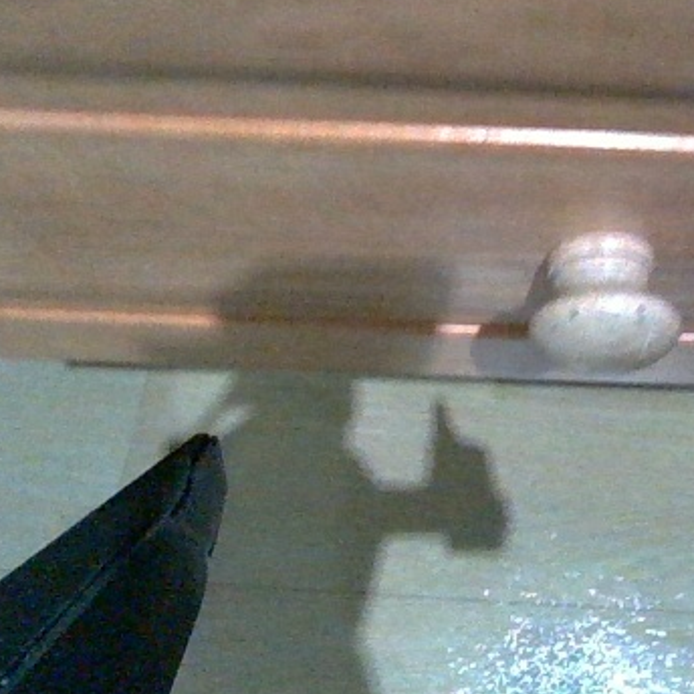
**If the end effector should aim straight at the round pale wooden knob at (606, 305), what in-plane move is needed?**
Right by 11 millimeters, then up by 10 millimeters

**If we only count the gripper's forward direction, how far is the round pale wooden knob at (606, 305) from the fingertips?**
25 millimeters

